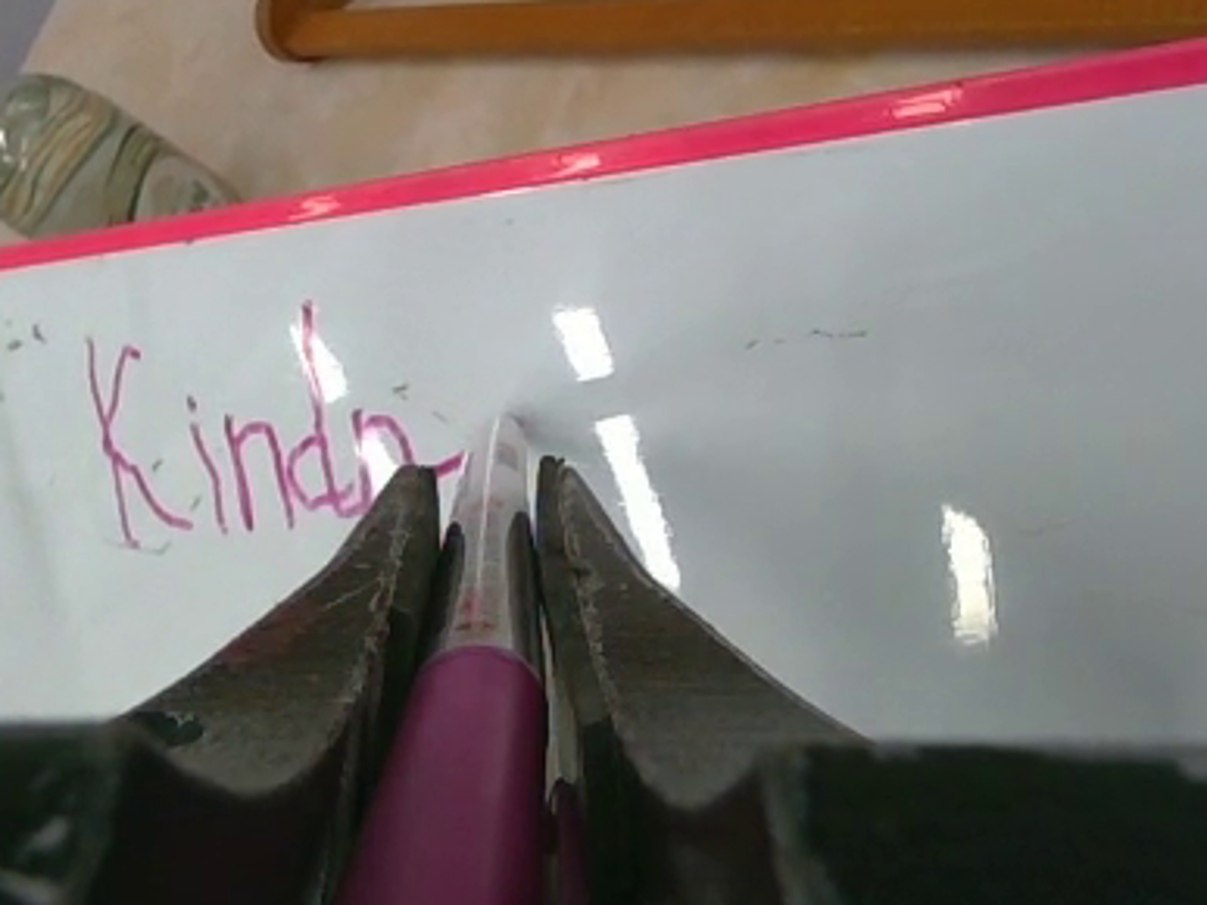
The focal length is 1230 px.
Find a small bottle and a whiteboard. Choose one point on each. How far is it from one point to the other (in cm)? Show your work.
Small bottle: at (60, 160), depth: about 46.7 cm
Whiteboard: at (1071, 401), depth: about 16.5 cm
Gap across the image: about 26.3 cm
Depth gap = 46.7 - 16.5 = 30.2 cm
Total distance = sqrt(gap across the image^2 + depth gap^2) = sqrt(26.3^2 + 30.2^2) = 40.0 cm
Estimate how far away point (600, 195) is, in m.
0.200
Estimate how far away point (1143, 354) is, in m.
0.159
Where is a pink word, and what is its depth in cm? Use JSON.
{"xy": [266, 479], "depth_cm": 25.7}
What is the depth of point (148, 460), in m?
0.278
